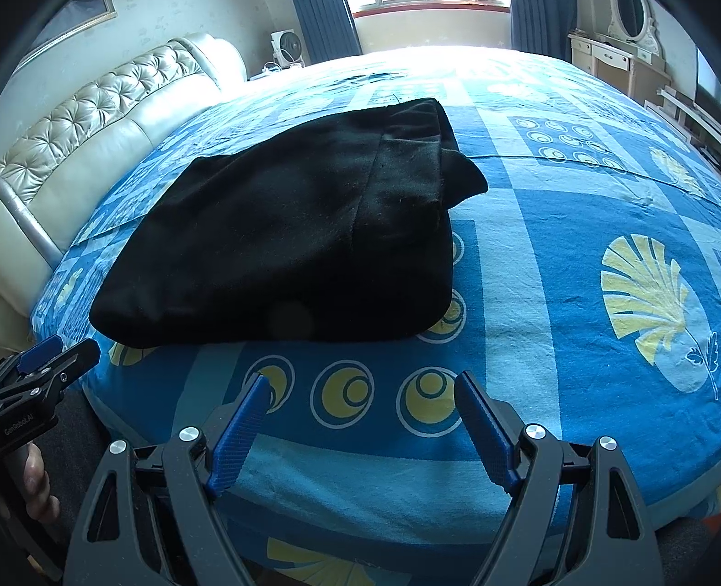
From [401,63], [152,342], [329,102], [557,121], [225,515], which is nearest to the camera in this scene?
[225,515]

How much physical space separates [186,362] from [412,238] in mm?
162

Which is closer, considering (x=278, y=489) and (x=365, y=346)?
(x=278, y=489)

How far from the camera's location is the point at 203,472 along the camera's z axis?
0.056m

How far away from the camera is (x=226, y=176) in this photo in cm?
21.3

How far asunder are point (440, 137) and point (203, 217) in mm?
193

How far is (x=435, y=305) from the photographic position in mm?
131

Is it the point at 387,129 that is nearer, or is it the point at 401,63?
the point at 387,129

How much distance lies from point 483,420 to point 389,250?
0.265 ft

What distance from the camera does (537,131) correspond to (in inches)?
10.03

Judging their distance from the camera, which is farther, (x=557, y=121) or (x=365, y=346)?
(x=557, y=121)

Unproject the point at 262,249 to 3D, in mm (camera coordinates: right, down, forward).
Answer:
(-58, -26, 159)

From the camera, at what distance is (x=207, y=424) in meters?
0.074

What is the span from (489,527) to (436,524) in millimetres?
24

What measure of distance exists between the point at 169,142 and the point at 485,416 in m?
1.105

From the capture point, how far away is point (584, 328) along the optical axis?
0.120 meters

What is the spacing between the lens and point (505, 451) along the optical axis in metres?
0.064

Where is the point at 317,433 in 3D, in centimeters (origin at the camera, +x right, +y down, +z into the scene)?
(-2.1, 6.6, 12.0)

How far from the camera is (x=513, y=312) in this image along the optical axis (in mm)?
137

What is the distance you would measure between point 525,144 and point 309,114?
0.328 metres

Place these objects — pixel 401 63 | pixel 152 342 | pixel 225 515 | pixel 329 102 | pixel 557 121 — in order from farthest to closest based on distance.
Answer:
1. pixel 401 63
2. pixel 329 102
3. pixel 557 121
4. pixel 152 342
5. pixel 225 515

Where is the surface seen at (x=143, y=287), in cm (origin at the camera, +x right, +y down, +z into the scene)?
(-17.8, -0.7, 18.0)

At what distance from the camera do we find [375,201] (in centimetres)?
13.1
